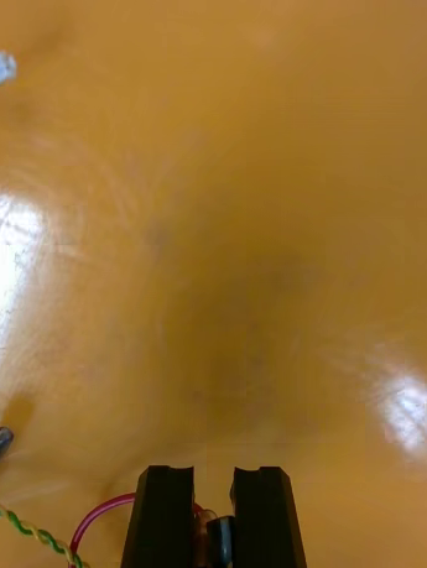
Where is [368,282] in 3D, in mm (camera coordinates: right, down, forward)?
(33, 0, 106)

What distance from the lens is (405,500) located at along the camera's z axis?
131 millimetres

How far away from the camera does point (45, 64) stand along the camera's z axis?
0.088 metres

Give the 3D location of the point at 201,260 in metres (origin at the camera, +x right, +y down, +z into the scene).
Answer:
(-0.003, -0.005, 0.104)

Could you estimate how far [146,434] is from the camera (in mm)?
123

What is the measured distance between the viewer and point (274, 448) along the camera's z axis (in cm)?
12.4

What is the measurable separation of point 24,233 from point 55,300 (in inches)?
0.64

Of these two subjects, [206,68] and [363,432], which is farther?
[363,432]

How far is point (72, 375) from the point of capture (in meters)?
0.116

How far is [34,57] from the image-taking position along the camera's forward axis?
0.087 metres

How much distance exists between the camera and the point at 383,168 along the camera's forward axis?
0.095m

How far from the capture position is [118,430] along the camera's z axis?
12.2 cm

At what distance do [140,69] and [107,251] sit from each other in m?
0.037

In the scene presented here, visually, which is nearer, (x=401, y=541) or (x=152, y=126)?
(x=152, y=126)

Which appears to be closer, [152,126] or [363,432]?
[152,126]

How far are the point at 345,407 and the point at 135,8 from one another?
98mm

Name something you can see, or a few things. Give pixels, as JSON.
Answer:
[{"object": "red cable", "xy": [100, 507]}]

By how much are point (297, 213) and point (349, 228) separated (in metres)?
0.011
